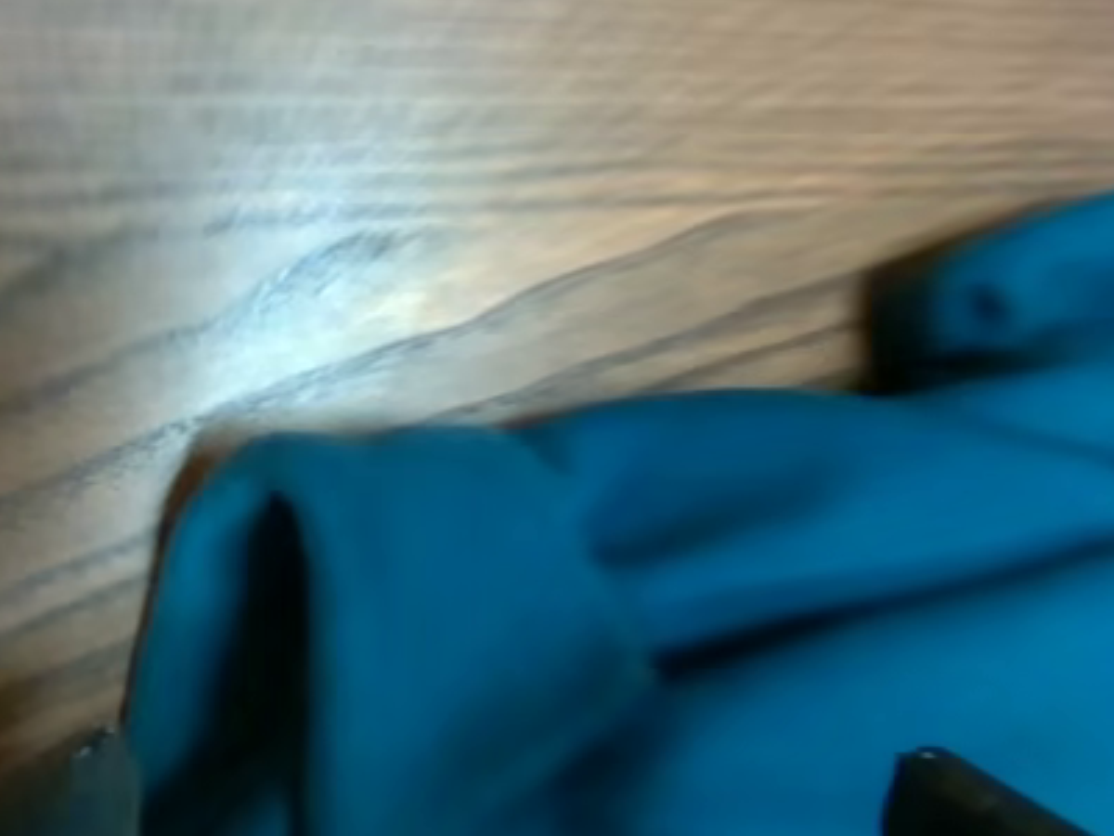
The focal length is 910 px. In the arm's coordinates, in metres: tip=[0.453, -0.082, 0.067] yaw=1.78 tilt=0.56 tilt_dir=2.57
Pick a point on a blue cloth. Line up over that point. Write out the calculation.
Blue cloth: pixel (555, 656)
Going straight down, the gripper lands at: (420, 690)
Offset right in the image ≈ 0.022 m
Offset up in the image ≈ 0.002 m
Image right, in the arm's axes = (cos(yaw), sin(yaw)) = (cos(1.78), sin(1.78)) = (-0.208, 0.978)
Image up, in the arm's axes = (-sin(yaw), cos(yaw)) = (-0.978, -0.208)
Move = offset right × image right + offset up × image up = 0.022 × (-0.208, 0.978) + 0.002 × (-0.978, -0.208) = (-0.007, 0.021) m
Target = tip + move = (0.453, -0.082) + (-0.007, 0.021) = (0.446, -0.061) m
Length of the move = √((-0.007)² + 0.021²) = 0.022 m
Lined up before the move (within 0.02 m)? 0.022 ≥ 0.02, so no
